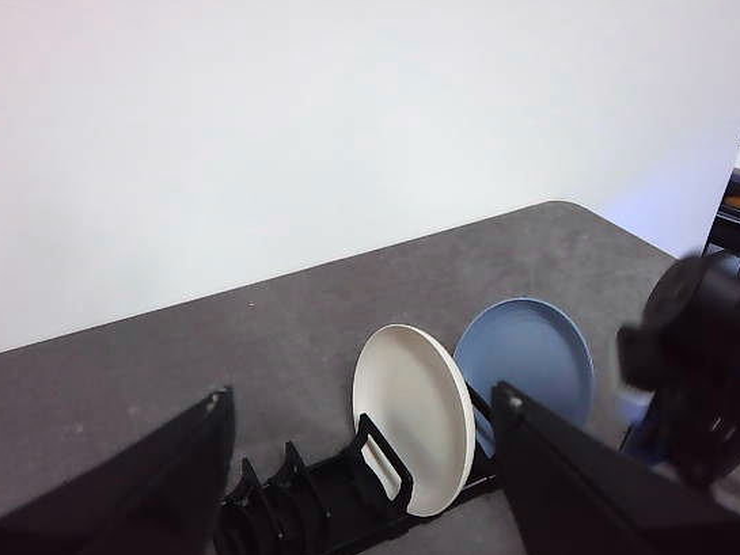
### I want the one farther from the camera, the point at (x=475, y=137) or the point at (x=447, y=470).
point at (x=475, y=137)

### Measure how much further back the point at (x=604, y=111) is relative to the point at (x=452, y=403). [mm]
614

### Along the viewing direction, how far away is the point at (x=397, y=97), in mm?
980

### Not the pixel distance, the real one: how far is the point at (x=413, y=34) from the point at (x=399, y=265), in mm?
376

